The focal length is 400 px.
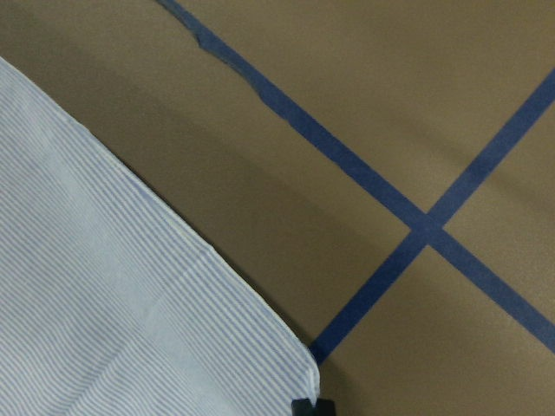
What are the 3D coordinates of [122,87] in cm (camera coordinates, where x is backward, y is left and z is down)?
(-20.2, 7.9, -6.0)

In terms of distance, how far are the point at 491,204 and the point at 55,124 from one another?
0.218 m

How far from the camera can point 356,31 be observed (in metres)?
0.195

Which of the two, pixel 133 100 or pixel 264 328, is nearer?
pixel 264 328

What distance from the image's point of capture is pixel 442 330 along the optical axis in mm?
192

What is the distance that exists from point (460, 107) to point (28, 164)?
0.217 meters

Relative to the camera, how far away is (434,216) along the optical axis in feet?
0.631

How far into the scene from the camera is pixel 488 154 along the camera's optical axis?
0.190 meters

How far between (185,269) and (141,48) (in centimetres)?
11.3

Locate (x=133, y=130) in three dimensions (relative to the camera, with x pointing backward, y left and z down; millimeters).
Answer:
(-202, 73, -39)

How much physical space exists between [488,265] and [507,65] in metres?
0.096

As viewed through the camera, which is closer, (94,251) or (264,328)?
(264,328)

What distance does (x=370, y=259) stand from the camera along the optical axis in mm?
194

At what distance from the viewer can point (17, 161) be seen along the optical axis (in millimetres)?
205

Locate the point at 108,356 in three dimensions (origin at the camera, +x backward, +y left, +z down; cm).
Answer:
(-20.0, 8.5, 7.5)

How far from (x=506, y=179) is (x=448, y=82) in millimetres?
54

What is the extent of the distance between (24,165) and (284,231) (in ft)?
0.451

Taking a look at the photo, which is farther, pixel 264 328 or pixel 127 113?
pixel 127 113

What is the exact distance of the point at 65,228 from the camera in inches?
8.02

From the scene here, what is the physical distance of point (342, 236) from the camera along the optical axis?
0.640ft

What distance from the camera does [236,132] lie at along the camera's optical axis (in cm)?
19.9
